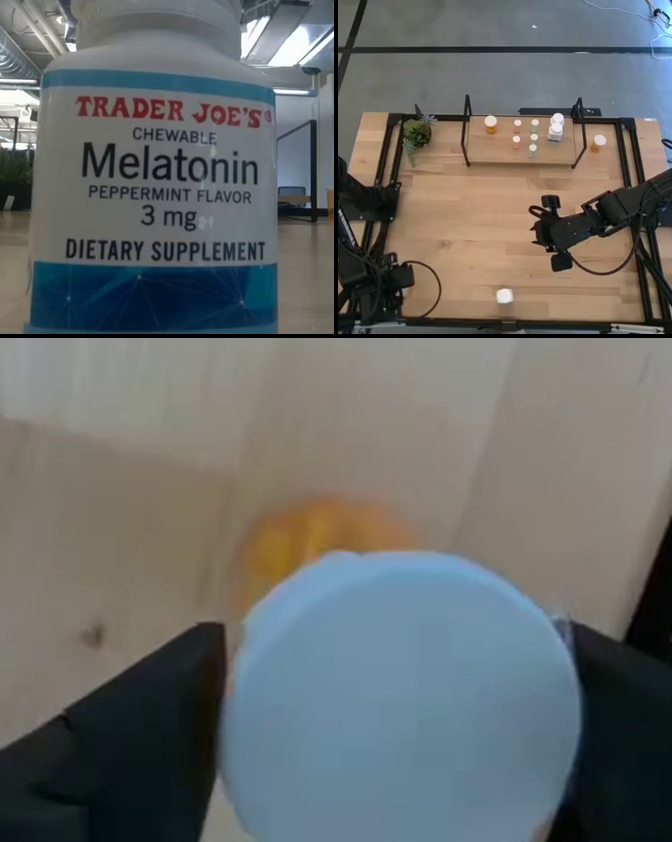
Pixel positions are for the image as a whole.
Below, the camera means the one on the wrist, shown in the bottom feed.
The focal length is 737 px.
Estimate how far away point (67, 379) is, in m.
0.135
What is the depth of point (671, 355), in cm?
15.0
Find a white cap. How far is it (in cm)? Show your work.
Position in the image: (398, 727)
Edges: (221, 727), (580, 727)
Size in the image = 580 - 221 = 359 px
True size ≈ 4.1 cm
Distance = focal length · true size / size in the image = 737 · 4.1 / 359 = 8.4 cm
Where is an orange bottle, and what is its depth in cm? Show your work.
Position in the image: (312, 536)
Edges: (240, 569), (386, 511)
Size in the image = √((386 - 240)² + (569 - 511)²) = 157 px
True size ≈ 3.1 cm
Distance = focal length · true size / size in the image = 737 · 3.1 / 157 = 14.6 cm
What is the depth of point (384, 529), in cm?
14.6
